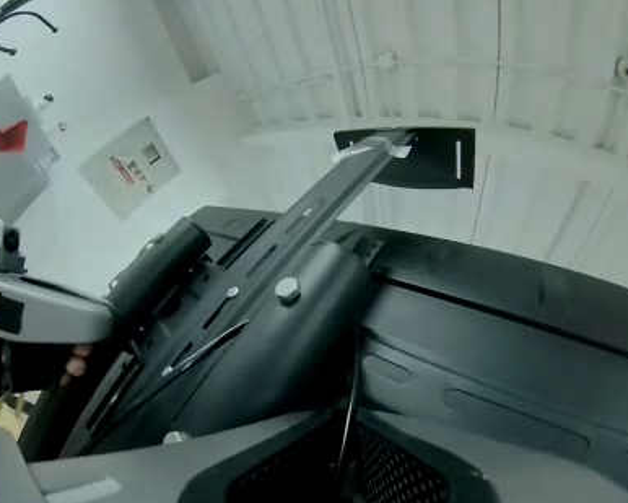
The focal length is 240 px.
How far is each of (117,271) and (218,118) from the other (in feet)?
4.683

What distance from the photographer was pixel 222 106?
6.418 ft

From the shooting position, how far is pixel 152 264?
24.3 cm

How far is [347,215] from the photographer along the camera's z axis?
2.310 metres

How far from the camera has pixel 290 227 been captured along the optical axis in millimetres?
258

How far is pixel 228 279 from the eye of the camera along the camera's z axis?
0.766 ft

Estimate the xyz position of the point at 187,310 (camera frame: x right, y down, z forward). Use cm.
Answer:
(-13.0, 5.6, 23.5)

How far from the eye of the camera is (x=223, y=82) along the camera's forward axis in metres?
1.908

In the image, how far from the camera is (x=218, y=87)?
1888mm

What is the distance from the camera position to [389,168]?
1.430 feet

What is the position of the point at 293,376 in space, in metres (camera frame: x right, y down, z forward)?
(-0.011, 0.061, 0.110)

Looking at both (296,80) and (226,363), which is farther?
(296,80)

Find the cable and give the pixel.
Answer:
(352, 394)

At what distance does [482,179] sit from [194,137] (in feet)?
6.791

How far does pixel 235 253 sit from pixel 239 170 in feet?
6.999

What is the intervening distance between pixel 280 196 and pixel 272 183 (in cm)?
16.6

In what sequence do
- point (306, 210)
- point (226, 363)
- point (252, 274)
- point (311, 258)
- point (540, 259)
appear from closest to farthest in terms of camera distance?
point (226, 363) → point (311, 258) → point (252, 274) → point (306, 210) → point (540, 259)

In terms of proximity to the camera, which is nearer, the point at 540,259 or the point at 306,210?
the point at 306,210
